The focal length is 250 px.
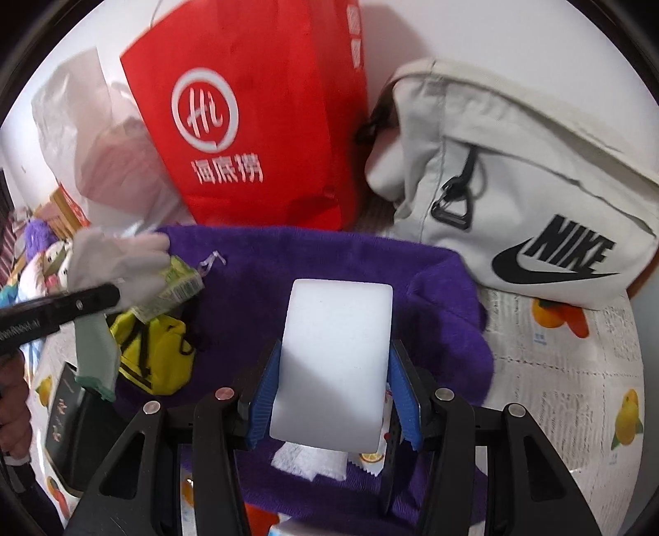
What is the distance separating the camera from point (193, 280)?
21.6cm

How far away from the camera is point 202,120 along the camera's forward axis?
17.2cm

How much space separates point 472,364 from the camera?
13.4cm

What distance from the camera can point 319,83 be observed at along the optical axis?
13.5 centimetres

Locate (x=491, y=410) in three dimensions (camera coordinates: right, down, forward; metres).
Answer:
(0.054, 0.045, 0.067)

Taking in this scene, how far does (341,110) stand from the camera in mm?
170

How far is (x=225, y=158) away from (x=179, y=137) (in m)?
0.066

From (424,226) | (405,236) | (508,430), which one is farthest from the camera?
(405,236)

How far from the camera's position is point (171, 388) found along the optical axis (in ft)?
0.532

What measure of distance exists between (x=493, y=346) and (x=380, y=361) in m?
0.133

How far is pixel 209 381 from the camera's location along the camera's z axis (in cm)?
17.9

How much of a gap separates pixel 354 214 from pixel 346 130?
89 millimetres

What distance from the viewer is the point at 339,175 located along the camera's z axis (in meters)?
0.204

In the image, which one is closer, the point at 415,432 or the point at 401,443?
the point at 415,432

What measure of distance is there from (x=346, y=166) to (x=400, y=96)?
0.262 ft

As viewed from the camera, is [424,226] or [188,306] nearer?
[424,226]

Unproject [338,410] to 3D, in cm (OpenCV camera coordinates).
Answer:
(0.1, 5.6, 9.9)

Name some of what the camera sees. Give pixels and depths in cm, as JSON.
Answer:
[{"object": "glove", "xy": [119, 264], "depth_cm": 13.8}]
